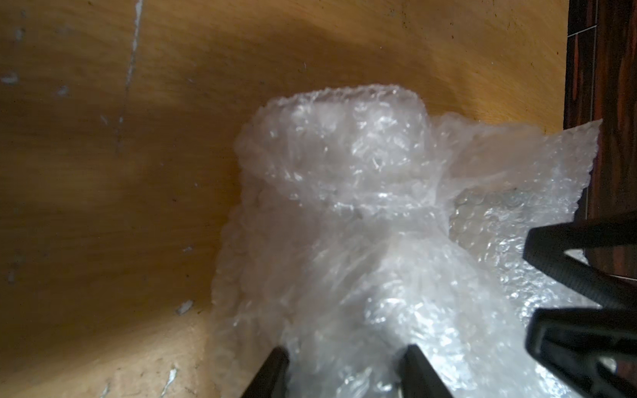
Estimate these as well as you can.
Tell me which of the spot at pixel (254,50) and the spot at pixel (138,311) is more distant from the lens. the spot at pixel (254,50)
Does the spot at pixel (573,88) lie farther from the camera than the spot at pixel (57,250)? yes
Say whether the spot at pixel (181,382) is located less than 20 centimetres from the camera that shot this. yes
